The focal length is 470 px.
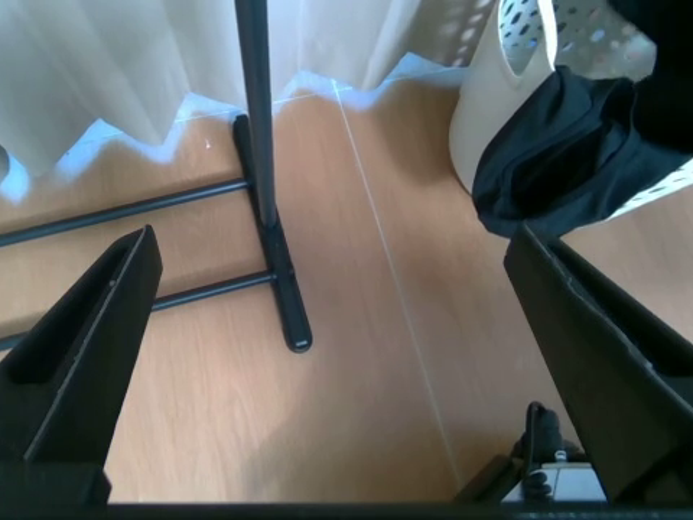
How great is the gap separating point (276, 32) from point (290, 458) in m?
0.620

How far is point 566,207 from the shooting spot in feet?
1.851

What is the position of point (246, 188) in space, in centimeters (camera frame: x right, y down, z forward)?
(-17.1, -12.2, 79.4)

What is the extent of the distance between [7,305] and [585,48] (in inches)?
41.24

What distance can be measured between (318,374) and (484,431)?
10.49 inches

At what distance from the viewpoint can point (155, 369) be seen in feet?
2.299

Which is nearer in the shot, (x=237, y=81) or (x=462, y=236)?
(x=237, y=81)

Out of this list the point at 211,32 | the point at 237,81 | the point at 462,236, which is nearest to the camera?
the point at 211,32

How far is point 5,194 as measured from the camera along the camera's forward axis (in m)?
0.746

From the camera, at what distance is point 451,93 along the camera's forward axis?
2.963ft

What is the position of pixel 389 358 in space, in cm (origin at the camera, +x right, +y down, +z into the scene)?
(6.5, 15.4, 75.2)

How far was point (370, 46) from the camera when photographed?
741 millimetres

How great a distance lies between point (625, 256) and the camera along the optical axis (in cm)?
85.3

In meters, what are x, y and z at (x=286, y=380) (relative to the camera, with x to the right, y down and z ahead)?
(-0.093, 0.184, 0.722)

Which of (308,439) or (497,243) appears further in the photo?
(497,243)

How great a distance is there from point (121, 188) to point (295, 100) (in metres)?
0.343

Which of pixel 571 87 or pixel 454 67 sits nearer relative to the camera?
pixel 571 87

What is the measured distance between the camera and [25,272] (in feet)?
2.339

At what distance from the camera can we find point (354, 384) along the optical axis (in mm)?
734

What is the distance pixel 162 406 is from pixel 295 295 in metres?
0.260

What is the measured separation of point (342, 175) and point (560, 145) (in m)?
0.383

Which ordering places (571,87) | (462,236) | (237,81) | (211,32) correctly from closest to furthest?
(571,87) < (211,32) < (237,81) < (462,236)

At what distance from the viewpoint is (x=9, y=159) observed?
0.704 metres
